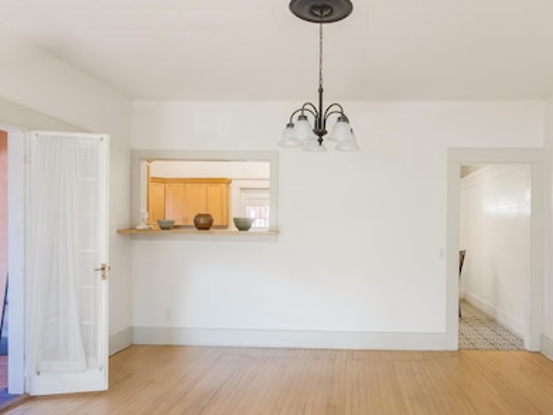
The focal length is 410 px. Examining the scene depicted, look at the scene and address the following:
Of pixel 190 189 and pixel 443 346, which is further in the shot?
pixel 190 189

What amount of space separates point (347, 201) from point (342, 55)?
163 centimetres

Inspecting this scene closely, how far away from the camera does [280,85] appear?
4112mm

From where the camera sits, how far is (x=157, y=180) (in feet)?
25.5

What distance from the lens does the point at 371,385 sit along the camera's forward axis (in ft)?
10.9

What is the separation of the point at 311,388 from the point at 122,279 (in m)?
2.49

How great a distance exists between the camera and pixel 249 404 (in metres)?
3.09

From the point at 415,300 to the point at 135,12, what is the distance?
3.59 meters

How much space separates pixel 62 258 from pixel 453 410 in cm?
330

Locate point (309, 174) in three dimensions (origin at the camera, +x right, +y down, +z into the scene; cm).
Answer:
(39, -36, 454)

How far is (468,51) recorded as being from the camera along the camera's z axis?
308cm

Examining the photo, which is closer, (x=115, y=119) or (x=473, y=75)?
(x=473, y=75)

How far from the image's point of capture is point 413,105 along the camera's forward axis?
4.36 m

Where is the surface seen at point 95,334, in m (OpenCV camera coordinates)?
(-1.47, 1.07, 3.57)

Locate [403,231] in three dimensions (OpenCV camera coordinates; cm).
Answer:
(141, 27, 430)

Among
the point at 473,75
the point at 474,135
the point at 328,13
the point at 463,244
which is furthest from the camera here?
the point at 463,244

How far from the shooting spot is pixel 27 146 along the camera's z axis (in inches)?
140

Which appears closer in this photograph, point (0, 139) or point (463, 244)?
point (0, 139)

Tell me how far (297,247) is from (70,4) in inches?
111

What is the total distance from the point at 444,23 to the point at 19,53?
3111 millimetres

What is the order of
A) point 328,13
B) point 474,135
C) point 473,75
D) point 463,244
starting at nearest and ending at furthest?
point 328,13
point 473,75
point 474,135
point 463,244

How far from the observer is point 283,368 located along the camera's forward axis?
3829mm

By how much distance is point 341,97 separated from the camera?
14.2 feet
